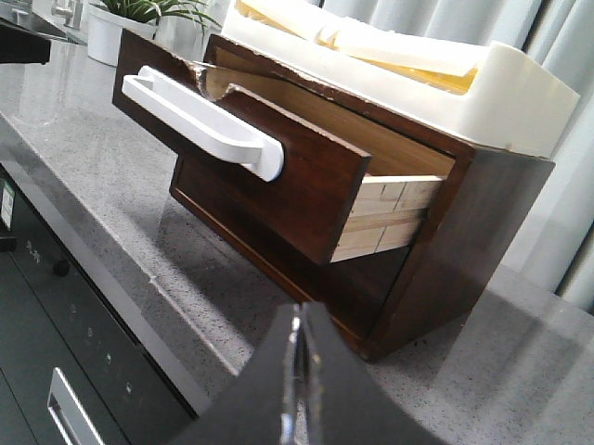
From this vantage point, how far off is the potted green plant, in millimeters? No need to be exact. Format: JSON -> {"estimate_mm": 1198}
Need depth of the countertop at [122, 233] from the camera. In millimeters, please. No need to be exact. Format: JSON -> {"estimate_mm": 468}
